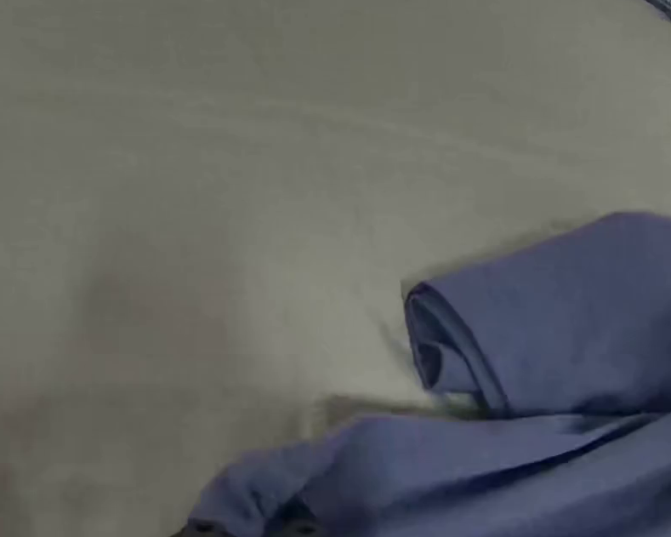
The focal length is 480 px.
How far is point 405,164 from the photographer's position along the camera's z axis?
22.7 cm

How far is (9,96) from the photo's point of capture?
189 millimetres

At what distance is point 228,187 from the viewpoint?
0.189m

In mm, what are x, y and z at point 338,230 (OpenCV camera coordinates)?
(1, -15, 192)

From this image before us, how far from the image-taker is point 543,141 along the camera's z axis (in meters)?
0.284

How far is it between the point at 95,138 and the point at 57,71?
0.202ft

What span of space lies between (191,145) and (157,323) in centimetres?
8.7

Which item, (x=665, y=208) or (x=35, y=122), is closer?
(x=35, y=122)

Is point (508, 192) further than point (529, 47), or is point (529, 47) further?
point (529, 47)

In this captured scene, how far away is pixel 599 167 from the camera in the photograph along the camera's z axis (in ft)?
0.955

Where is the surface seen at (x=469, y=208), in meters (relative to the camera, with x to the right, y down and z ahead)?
(0.063, -0.028, 0.222)

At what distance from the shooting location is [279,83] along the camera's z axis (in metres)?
0.239

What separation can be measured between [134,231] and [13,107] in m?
0.102

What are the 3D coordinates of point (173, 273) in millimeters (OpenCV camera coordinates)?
(-56, 1, 161)

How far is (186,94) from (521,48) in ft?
0.988

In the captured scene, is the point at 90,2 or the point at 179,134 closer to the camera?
the point at 179,134

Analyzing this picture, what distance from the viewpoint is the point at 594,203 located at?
263 millimetres

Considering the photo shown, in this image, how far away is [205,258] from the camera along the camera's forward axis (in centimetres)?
16.8

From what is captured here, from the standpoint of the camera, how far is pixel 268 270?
17.3cm

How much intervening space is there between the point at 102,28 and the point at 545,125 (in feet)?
0.923

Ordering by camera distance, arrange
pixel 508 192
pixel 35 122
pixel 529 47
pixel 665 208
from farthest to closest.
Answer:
pixel 529 47 → pixel 665 208 → pixel 508 192 → pixel 35 122

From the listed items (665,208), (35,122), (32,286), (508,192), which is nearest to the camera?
(32,286)

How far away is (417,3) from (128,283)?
0.340 metres
